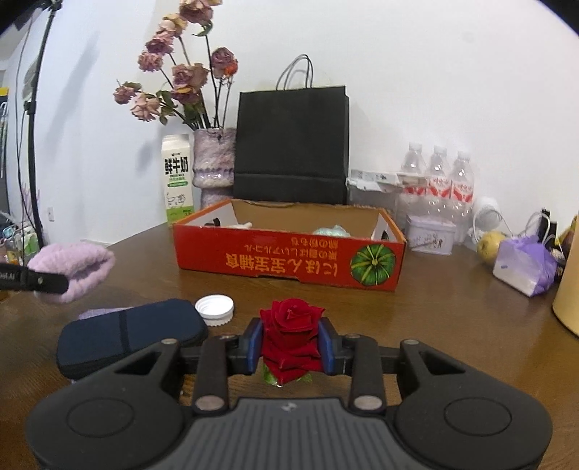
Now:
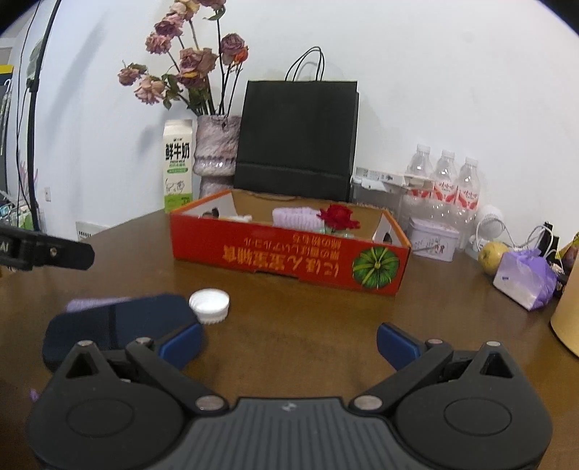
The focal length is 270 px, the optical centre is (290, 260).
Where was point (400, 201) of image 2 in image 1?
[396, 200]
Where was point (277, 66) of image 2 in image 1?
[267, 76]
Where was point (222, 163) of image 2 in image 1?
[220, 175]
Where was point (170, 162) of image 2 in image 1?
[170, 176]
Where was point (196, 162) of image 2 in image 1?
[195, 175]
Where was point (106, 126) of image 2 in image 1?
[104, 145]
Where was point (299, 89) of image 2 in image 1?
[290, 98]
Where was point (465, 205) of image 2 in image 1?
[461, 198]
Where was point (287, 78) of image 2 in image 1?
[277, 88]
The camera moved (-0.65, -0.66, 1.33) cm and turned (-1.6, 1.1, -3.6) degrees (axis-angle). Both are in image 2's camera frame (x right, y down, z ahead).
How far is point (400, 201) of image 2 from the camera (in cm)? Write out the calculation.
Same point in image 1: (396, 200)
Lens distortion: too large to triangulate
Estimated depth ≈ 49.7 cm
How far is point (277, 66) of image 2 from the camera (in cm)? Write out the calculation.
Same point in image 1: (267, 76)
Lens distortion: too large to triangulate
Estimated depth ≈ 55.1 cm
